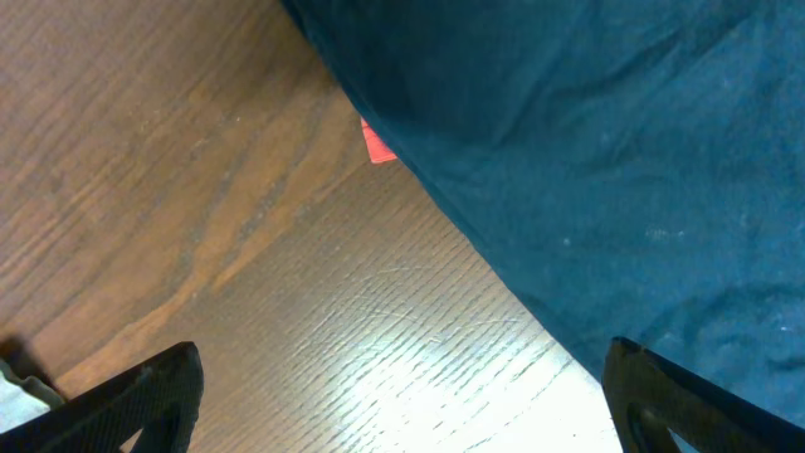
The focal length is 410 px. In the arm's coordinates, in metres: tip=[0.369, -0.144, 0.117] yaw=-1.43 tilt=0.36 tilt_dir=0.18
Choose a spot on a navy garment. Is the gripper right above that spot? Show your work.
Navy garment: pixel (591, 120)
Spot straight below the gripper: (403, 273)
Error right in the image ≈ 0.093 m
Error up in the image ≈ 0.080 m
Image right, in the arm's axes = (cos(yaw), sin(yaw)) = (cos(-1.43), sin(-1.43)) = (0.140, -0.990)
Image up, in the arm's axes = (-sin(yaw), cos(yaw)) = (0.990, 0.140)
Move = error right × image right + error up × image up = 0.093 × (0.140, -0.990) + 0.080 × (0.990, 0.140) = (0.092, -0.081) m
Target = tip + move = (0.369, -0.144) + (0.092, -0.081) = (0.461, -0.225) m
Distance to move = √(0.092² + (-0.081)²) = 0.123 m
Lined up (within 0.02 m)? 0.123 ≥ 0.02, so no
